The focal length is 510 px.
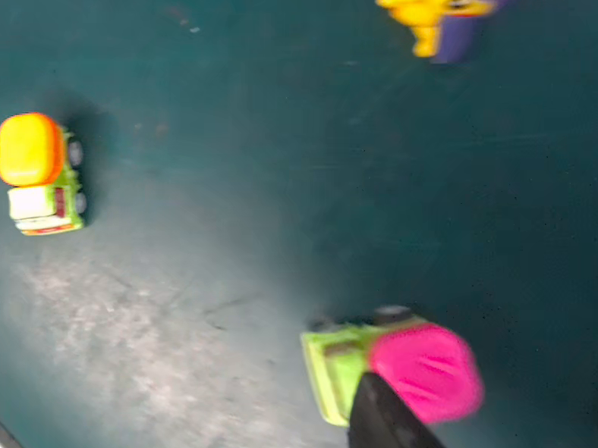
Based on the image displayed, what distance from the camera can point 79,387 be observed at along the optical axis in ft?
0.754

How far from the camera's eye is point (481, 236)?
0.221 meters

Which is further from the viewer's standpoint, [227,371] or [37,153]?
[227,371]

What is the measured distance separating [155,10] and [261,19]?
0.172ft

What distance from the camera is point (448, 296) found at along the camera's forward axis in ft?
0.728

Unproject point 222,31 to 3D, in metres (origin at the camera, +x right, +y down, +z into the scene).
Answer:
(-0.034, -0.083, 0.227)

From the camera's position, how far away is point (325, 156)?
224mm

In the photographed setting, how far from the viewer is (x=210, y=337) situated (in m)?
0.226

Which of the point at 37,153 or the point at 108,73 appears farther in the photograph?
the point at 108,73

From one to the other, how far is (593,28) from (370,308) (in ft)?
0.423

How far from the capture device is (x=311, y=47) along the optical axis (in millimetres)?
225

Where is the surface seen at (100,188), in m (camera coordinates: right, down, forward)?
(-0.093, -0.015, 0.230)

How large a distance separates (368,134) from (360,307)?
0.211 feet

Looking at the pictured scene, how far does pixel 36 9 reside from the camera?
0.766ft

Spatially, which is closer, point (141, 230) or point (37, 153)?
point (37, 153)

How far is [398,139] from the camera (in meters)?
0.223

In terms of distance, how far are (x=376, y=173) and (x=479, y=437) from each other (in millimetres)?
93

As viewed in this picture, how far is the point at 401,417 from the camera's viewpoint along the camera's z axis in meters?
0.096

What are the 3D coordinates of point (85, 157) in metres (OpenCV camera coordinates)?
(-0.102, -0.029, 0.231)

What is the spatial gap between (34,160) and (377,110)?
5.69 inches
